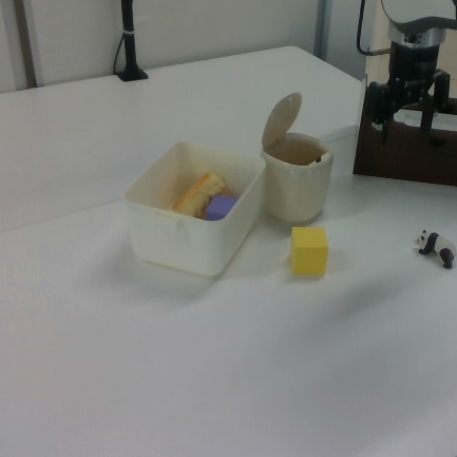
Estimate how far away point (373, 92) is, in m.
1.01
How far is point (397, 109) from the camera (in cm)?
102.3
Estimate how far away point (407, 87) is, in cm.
101.7
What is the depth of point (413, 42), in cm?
95.0
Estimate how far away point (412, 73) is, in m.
0.98
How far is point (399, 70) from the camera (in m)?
0.99
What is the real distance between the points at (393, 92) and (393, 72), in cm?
3.1
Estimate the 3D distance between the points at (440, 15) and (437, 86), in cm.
28.6
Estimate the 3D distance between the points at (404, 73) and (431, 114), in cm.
11.6
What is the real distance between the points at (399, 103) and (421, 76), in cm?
5.8
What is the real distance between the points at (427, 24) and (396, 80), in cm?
20.4
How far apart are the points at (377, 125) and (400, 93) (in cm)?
6.3
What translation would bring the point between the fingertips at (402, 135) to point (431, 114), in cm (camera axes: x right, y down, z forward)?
4.6, -3.4, -0.9
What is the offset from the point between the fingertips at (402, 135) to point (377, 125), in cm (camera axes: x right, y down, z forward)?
-4.7, -1.3, -4.2
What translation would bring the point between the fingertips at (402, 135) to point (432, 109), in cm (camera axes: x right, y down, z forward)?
4.6, -4.2, -1.7
